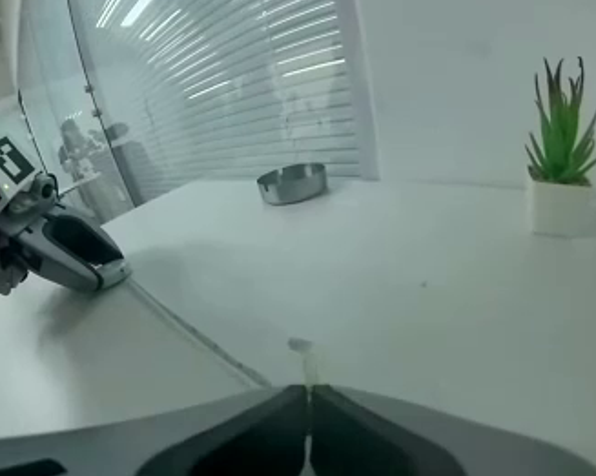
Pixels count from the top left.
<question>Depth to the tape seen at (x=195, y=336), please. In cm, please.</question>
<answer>17.9 centimeters</answer>
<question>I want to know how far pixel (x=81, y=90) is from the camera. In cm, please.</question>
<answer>92.4 centimeters</answer>
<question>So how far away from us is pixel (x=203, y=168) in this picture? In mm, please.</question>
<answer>689 millimeters</answer>
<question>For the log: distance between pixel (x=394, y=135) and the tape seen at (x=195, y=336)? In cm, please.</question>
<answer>33.1 centimeters</answer>
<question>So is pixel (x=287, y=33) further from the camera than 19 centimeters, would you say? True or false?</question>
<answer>True</answer>
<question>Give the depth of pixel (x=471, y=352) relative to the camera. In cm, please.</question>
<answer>11.6 centimeters</answer>
